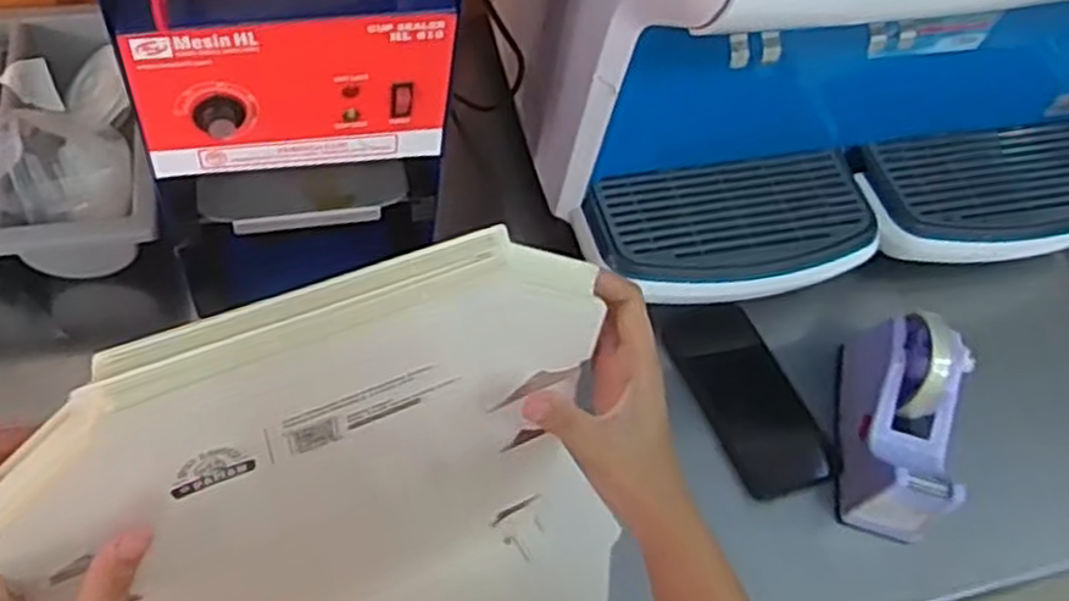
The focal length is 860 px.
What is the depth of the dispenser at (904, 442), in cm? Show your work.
Opposite edges: (911, 312), (894, 541)
Physical size ≈ 18.1 cm
Size in the image = √((911 − 894)² + (541 − 312)²) = 230 px
Depth = focal length × physical size / size in the image = 860 × 18.1 / 230 = 67.7 cm
